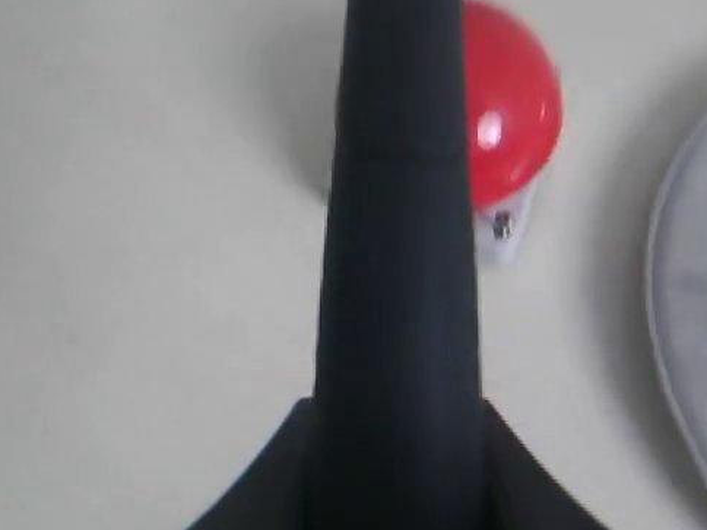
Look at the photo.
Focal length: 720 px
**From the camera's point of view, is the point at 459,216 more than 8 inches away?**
no

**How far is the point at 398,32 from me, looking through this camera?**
It's 10.0 centimetres away.

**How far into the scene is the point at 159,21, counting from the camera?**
Looks like 37.9 centimetres.

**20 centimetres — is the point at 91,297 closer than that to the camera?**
no

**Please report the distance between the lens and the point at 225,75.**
36.1 centimetres.

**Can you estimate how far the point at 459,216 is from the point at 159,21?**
~33.0 centimetres

